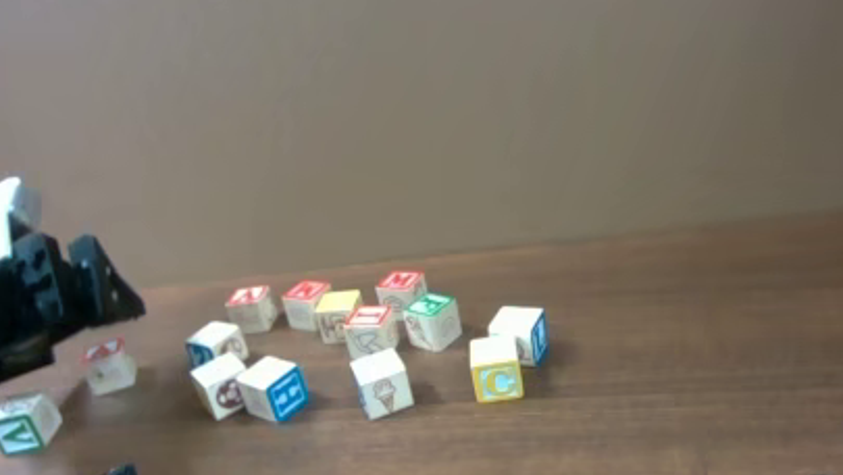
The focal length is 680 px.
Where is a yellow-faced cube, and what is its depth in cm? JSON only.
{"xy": [496, 365], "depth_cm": 41.9}
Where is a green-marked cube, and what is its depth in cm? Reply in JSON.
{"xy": [429, 313], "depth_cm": 49.0}
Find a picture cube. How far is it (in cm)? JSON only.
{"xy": [379, 369], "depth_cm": 43.2}
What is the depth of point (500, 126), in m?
0.589
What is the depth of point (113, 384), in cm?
51.8
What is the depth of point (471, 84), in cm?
57.5
